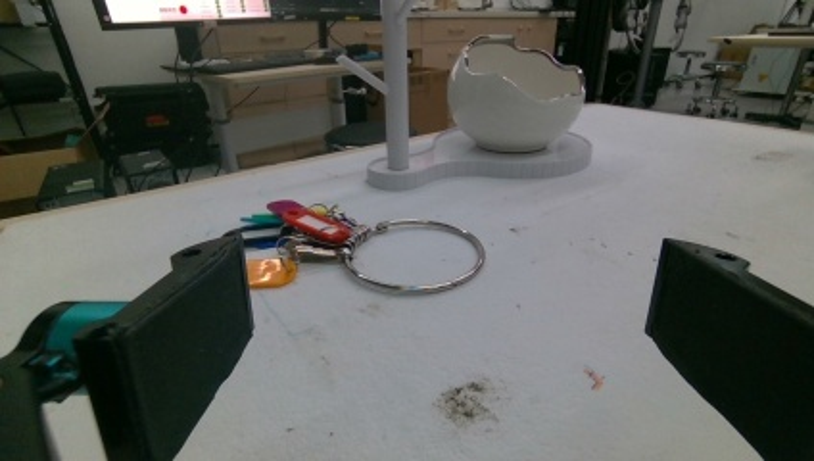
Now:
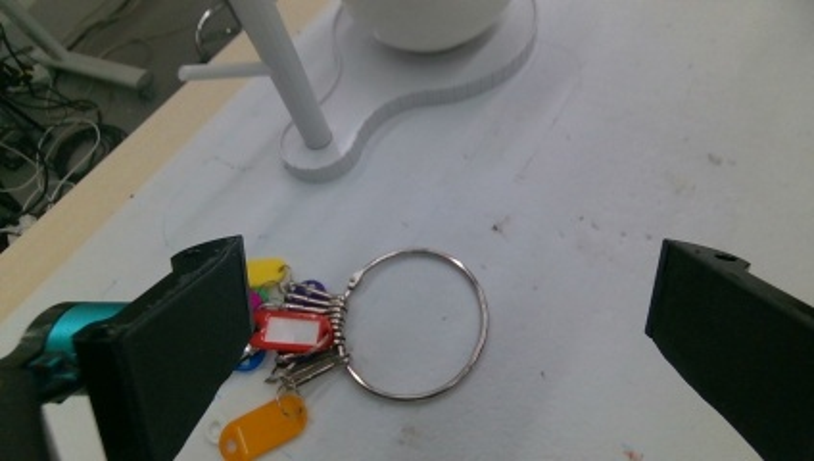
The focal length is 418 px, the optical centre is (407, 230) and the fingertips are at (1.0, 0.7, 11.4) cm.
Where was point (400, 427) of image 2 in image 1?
[366, 303]
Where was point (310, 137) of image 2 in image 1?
[393, 157]
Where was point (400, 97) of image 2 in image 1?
[469, 161]
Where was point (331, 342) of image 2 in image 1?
[342, 240]
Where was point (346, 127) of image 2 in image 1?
[421, 164]
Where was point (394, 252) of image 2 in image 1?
[424, 220]
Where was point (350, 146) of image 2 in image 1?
[418, 170]
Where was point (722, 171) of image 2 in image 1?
[739, 242]
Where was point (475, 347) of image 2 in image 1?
[462, 278]
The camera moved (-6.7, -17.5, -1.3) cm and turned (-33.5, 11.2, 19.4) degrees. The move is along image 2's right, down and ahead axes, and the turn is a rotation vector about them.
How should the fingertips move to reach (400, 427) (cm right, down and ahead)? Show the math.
Match in image 1: (366, 303)
Lens distortion: small
Without the rotation = (366, 303) rotated by (33.5, -11.2, -19.4) degrees = (259, 77)
Disparity in y = 77 - 427 = -350 px
Pixels from centre = 77 - 230 = -153 px
Depth = (focal length * move down - pixels from centre * move ahead) / disparity = (418 * (-17.5) - (-153) * (-1.3)) / (-350) = (-7315 - 198.9) / (-350) = -7513.9 / (-350) = 21.5 cm
Right of the camera = (x - centre x) * depth / focal length = (400 - 407) * 21.5 / 418 = -0.4 cm
Down from the camera = (y - centre y) * depth / focal length = (427 - 230) * 21.5 / 418 = 10.1 cm
From the fingertips = (right, down, depth) - fingertips = (-0.4, 10.1, 21.5) - (1.0, 0.7, 11.4) = (-1.4, 9.4, 10.1) cm
Between the fingers? no
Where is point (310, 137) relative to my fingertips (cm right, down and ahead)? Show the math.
Match in image 1: (393, 157)
Lens distortion: small
Without the rotation = (393, 157) rotated by (33.5, -11.2, -19.4) degrees = (202, -138)
Disparity in y = -138 - 137 = -275 px
Pixels from centre = -138 - 230 = -368 px
Depth = (focal length * move down - pixels from centre * move ahead) / disparity = (418 * (-17.5) - (-368) * (-1.3)) / (-275) = (-7315 - 478.4) / (-275) = -7793.4 / (-275) = 28.3 cm
Right of the camera = (x - centre x) * depth / focal length = (310 - 407) * 28.3 / 418 = -6.6 cm
Down from the camera = (y - centre y) * depth / focal length = (137 - 230) * 28.3 / 418 = -6.3 cm
From the fingertips = (right, down, depth) - fingertips = (-6.6, -6.3, 28.3) - (1.0, 0.7, 11.4) = (-7.6, -7.0, 16.9) cm
Between the fingers? no
